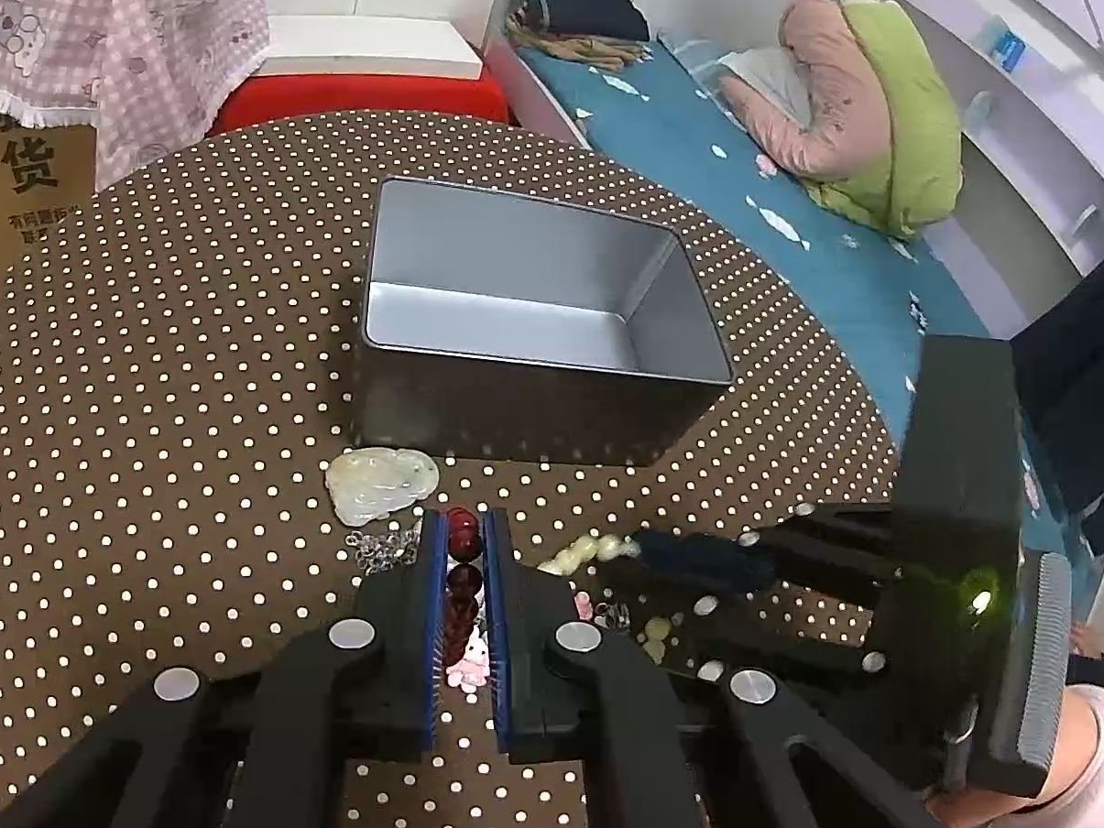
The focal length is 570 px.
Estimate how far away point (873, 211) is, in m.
1.150
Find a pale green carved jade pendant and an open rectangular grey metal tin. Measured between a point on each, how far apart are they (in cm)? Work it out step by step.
Pale green carved jade pendant: pixel (379, 485), depth ≈ 21.4 cm
Open rectangular grey metal tin: pixel (541, 319), depth ≈ 28.5 cm
Difference in the image plane ≈ 10.1 cm
Depth difference = 28.5 − 21.4 = 7.1 cm
Total distance = √(difference in the image plane² + depth difference²) = √(10.1² + 7.1²) = 12.3 cm
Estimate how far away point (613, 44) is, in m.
1.232
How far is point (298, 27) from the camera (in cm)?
114.7
